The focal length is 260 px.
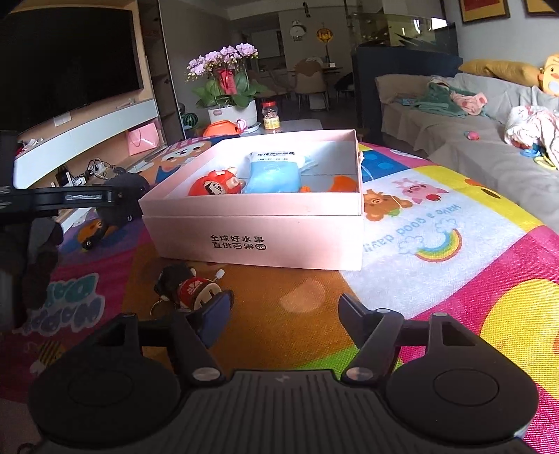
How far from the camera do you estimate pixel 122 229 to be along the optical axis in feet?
1.06

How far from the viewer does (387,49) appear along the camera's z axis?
61.87 inches

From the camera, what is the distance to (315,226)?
0.18 m

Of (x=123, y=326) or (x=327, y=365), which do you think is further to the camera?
(x=327, y=365)

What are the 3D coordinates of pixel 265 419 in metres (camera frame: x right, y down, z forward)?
(-0.004, 0.035, 0.040)

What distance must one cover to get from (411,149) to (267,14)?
5.16 metres

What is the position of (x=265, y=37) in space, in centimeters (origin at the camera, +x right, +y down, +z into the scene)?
(-42.5, -434.0, 448.5)

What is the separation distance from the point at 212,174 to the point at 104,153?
2.28 meters

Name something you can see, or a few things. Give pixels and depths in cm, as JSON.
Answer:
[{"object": "brightly printed play mat", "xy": [437, 251], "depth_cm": 19.6}, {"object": "pale pink cardboard box", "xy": [259, 227], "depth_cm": 19.7}, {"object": "colourful play mat", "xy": [437, 217], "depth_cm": 23.4}]

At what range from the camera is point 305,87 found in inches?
133.04

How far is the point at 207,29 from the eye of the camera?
322.4 centimetres

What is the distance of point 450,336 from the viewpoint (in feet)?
0.22

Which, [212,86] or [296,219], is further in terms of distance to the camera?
[212,86]

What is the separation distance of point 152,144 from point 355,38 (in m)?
2.23

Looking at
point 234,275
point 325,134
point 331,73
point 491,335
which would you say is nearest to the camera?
point 491,335

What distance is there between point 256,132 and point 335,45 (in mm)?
4611

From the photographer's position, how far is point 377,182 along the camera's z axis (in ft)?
1.05

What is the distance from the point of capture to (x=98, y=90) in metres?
1.47
